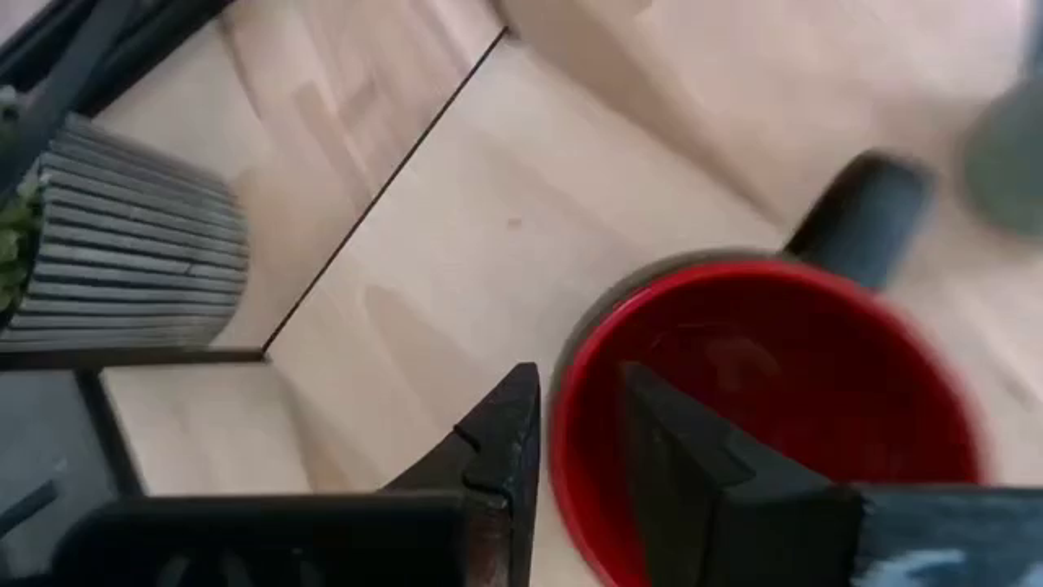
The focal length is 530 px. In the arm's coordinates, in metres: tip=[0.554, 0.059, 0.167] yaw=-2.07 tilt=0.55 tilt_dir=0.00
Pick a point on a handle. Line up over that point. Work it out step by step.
Handle: at (859, 225)
Where the gripper would land: (646, 370)
Offset right in the image: about 0.063 m
Offset up in the image: about 0.038 m
Image right, in the arm's axes = (cos(yaw), sin(yaw)) = (cos(-2.07), sin(-2.07)) = (-0.479, -0.878)
Image up, in the arm's axes = (-sin(yaw), cos(yaw)) = (0.878, -0.479)
Move = offset right * image right + offset up * image up = 0.063 * (-0.479, -0.878) + 0.038 * (0.878, -0.479) = (0.003, -0.074) m
Goal = tip + move = (0.554, 0.059) + (0.003, -0.074) = (0.557, -0.015) m
Distance to move = sqrt(0.003^2 + (-0.074)^2) = 0.074 m
Already lined up (within 0.02 m)? 0.074 >= 0.02, so no
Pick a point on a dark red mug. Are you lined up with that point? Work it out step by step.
Dark red mug: at (838, 357)
Where the gripper would land: (646, 370)
Offset right in the image: about 0.057 m
Offset up in the image: about 0.006 m
Image right, in the arm's axes = (cos(yaw), sin(yaw)) = (cos(-2.07), sin(-2.07)) = (-0.479, -0.878)
Image up, in the arm's axes = (-sin(yaw), cos(yaw)) = (0.878, -0.479)
Move = offset right * image right + offset up * image up = 0.057 * (-0.479, -0.878) + 0.006 * (0.878, -0.479) = (-0.022, -0.053) m
Goal = tip + move = (0.554, 0.059) + (-0.022, -0.053) = (0.532, 0.006) m
Distance to move = sqrt((-0.022)^2 + (-0.053)^2) = 0.057 m
Lined up (within 0.02 m)? 0.057 >= 0.02, so no
